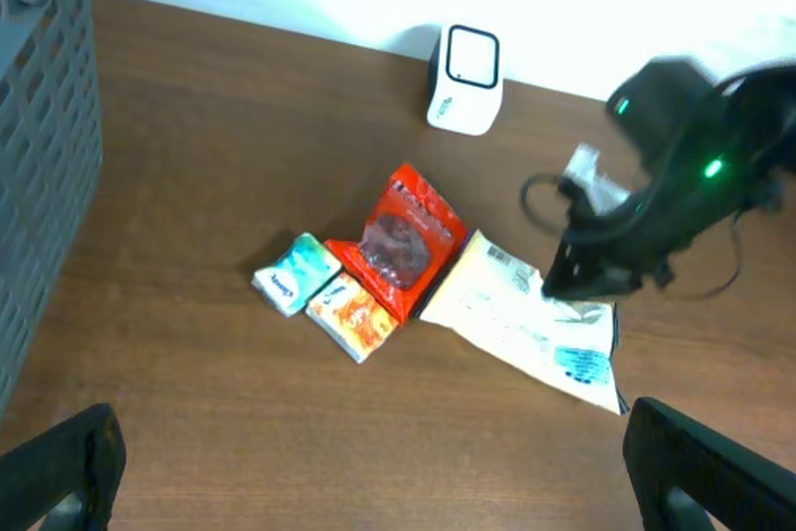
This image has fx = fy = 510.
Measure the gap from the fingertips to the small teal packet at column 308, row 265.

40.5 cm

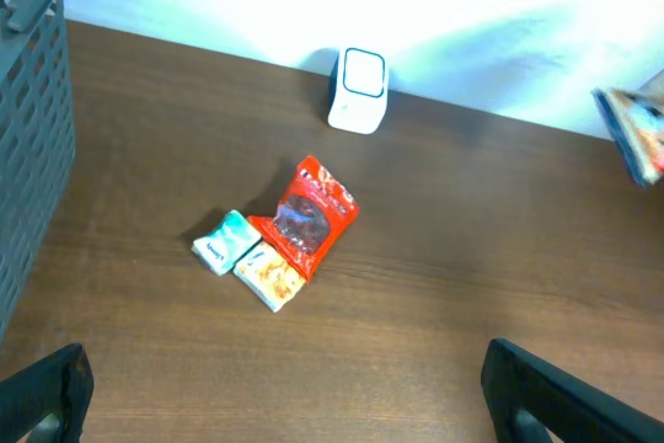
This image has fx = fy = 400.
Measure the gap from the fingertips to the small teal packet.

40.0 cm

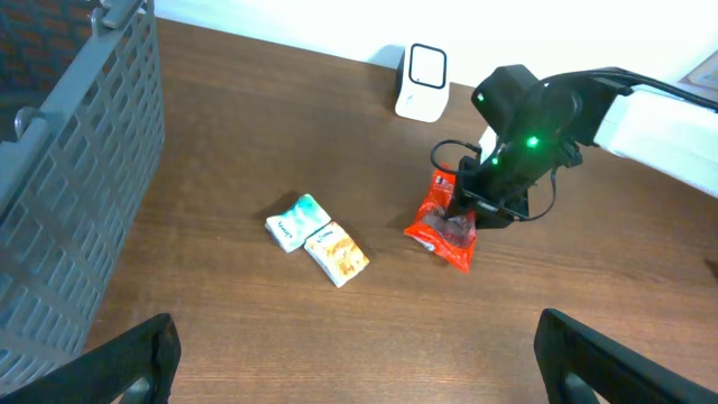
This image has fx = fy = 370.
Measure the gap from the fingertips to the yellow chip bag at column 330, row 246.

39.2 cm

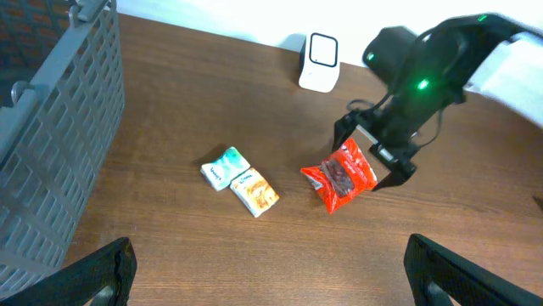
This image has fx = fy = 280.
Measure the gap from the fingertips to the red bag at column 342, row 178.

40.9 cm

